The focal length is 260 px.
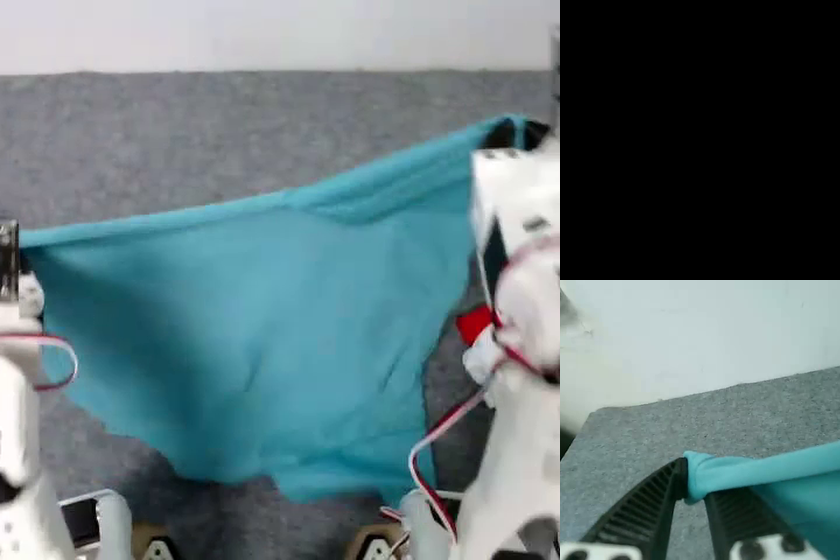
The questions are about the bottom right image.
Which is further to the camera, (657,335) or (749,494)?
(657,335)

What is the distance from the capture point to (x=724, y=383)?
51.3 centimetres

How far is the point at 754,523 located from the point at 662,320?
406mm

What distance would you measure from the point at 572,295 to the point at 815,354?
15.85 inches

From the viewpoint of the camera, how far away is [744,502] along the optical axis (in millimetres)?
104

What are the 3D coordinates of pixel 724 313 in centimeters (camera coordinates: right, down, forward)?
(3.8, -16.9, 42.2)

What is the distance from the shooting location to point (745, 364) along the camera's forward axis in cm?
48.3

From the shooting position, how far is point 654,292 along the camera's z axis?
0.401m

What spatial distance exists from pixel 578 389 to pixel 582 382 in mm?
24

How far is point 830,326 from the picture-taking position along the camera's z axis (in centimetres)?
42.5

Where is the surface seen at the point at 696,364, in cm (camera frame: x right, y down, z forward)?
(-0.7, -10.3, 49.1)

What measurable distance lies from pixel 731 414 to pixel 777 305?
0.182 metres

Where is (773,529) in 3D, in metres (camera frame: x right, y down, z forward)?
(0.023, 0.035, 0.085)

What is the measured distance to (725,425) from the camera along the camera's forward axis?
16.40 inches

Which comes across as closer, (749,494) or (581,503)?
(749,494)

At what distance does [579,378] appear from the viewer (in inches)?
21.15

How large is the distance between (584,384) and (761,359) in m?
0.354

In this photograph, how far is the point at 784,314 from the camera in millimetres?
419

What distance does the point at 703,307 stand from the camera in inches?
16.38

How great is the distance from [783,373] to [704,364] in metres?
0.143
